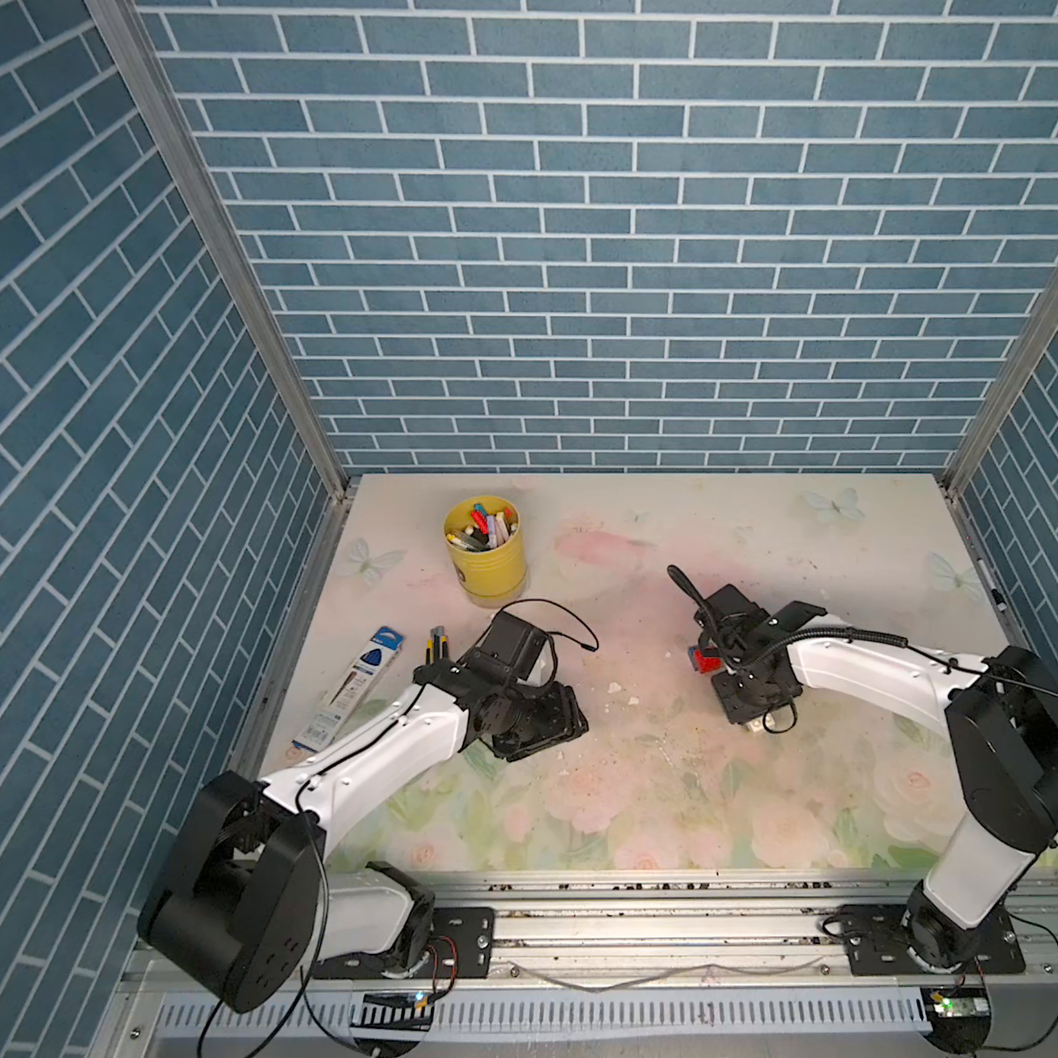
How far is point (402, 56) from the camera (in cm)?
74.8
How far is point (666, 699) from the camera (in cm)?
95.7
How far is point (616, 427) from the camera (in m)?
1.177
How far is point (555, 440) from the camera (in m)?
1.204
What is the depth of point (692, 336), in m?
1.030
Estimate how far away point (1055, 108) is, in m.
0.799
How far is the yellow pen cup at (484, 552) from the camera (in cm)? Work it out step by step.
Opposite edges: (484, 496), (484, 607)
Actual size ~ 17.2 cm
Apparent size = 607 - 496 = 111 px
Focal length ~ 650 px
Distance = focal length * actual size / apparent size = 650 * 17.2 / 111 = 100.7 cm
